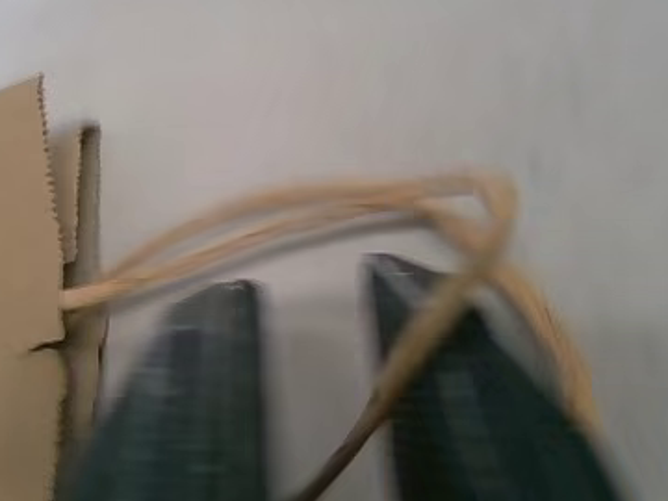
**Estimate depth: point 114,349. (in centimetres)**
Roughly 13.8 centimetres.

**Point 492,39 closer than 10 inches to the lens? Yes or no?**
Yes.

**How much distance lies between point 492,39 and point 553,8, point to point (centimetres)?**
roughly 1.1 centimetres

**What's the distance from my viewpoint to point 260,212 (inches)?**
5.5 inches.

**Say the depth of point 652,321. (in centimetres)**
10.4 centimetres or so.

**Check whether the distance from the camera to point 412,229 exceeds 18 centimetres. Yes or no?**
No.

